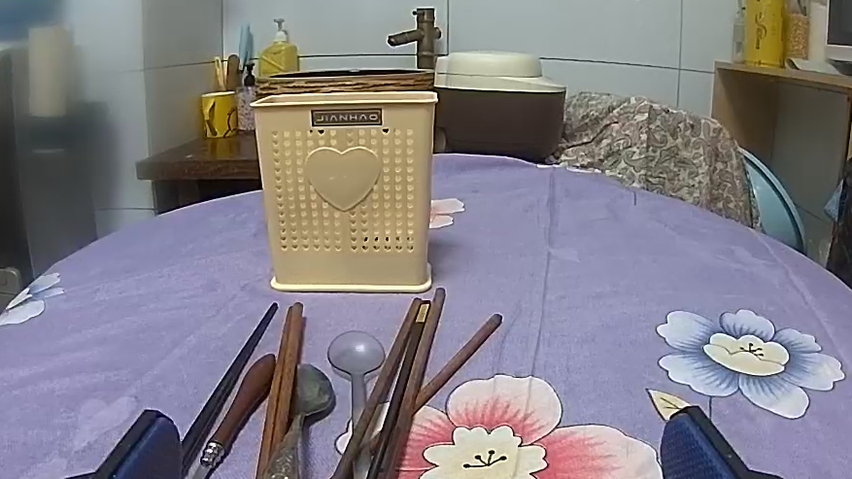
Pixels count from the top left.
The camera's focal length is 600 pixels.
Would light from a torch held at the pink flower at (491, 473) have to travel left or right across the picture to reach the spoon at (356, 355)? left
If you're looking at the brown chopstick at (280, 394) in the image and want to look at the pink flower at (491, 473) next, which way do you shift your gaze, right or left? right
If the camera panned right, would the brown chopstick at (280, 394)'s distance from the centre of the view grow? yes
